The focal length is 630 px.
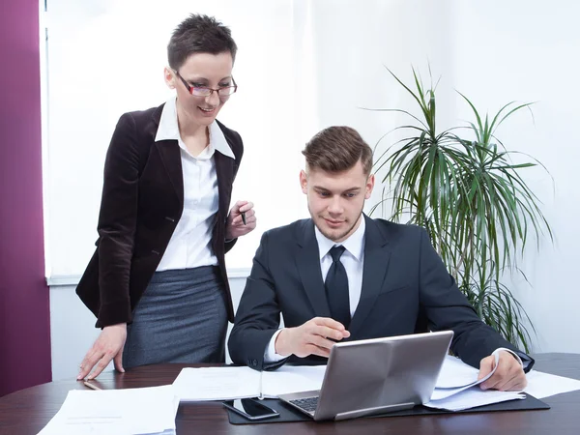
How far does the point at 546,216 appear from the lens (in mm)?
3289

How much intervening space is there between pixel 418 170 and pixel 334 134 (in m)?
1.22

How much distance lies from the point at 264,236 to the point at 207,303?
10.9 inches

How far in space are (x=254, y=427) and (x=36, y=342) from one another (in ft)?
7.48

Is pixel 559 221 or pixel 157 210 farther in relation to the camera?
pixel 559 221

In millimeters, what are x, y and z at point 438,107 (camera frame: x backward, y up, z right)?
(-3598, 624, 844)

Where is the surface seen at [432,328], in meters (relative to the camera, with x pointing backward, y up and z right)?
(-1.89, -0.33, 0.43)

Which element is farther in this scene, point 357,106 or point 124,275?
point 357,106

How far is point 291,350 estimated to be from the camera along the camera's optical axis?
1.52 meters

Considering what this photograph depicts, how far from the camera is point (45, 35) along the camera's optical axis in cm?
335

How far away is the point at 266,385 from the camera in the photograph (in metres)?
1.48

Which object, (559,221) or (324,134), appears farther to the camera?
(559,221)

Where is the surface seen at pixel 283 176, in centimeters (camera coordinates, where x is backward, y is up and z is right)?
(-362, 24, -4)

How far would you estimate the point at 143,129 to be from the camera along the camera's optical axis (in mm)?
1896

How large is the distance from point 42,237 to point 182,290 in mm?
1668

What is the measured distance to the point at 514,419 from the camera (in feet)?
4.09

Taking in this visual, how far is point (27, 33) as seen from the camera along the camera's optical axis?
10.00 feet

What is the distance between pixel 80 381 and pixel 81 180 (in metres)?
1.99

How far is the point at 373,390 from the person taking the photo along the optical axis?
4.08ft

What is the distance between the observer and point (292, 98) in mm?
3631

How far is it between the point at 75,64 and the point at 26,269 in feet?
3.72
